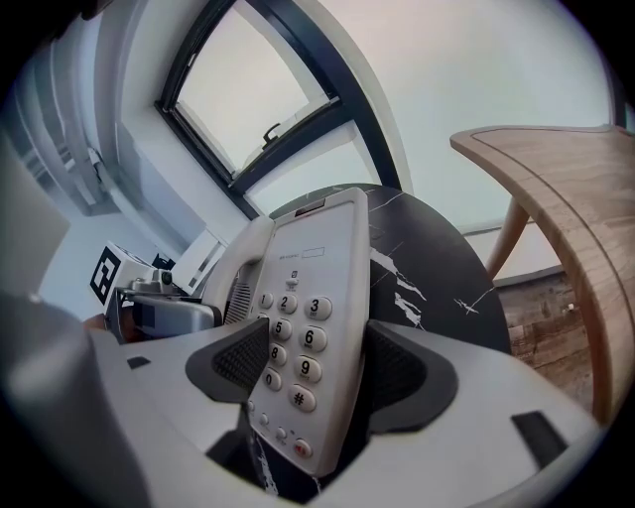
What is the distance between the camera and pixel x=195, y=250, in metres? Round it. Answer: 0.61 m
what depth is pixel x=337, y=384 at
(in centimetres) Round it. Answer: 6 cm
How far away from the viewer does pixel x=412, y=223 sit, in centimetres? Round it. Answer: 15 cm
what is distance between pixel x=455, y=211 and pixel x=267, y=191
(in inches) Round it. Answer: 43 in
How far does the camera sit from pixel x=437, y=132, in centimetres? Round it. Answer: 41 cm
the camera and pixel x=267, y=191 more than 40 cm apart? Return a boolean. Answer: true
